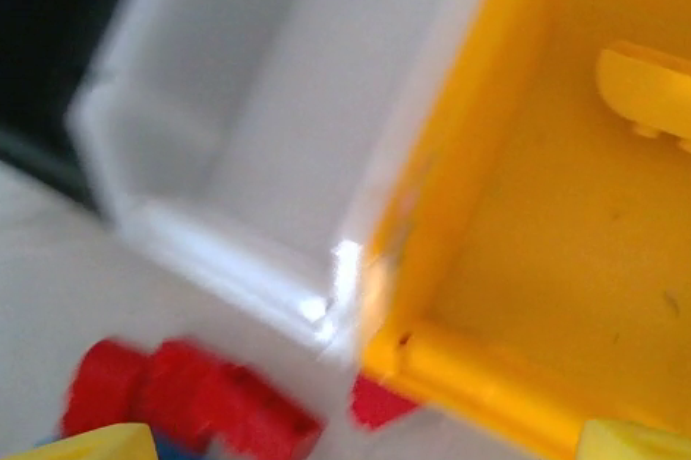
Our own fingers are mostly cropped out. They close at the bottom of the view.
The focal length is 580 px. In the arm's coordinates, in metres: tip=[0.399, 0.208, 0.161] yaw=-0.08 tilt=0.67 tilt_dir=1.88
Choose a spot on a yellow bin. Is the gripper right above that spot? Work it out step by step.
Yellow bin: pixel (477, 365)
Spot straight below the gripper: (453, 386)
Gap right in the image ≈ 0.008 m
Gap up in the image ≈ 0.007 m
Image right, in the arm's axes = (cos(yaw), sin(yaw)) = (cos(-0.08), sin(-0.08)) = (0.997, -0.080)
Image up, in the arm's axes = (-sin(yaw), cos(yaw)) = (0.080, 0.997)
Move = gap right * image right + gap up * image up = 0.008 * (0.997, -0.080) + 0.007 * (0.080, 0.997) = (0.009, 0.006) m
New position = tip + move = (0.399, 0.208) + (0.009, 0.006) = (0.408, 0.214) m
Distance to move = sqrt(0.009^2 + 0.006^2) = 0.011 m
Lined up (within 0.02 m)? 0.011 < 0.02, so yes
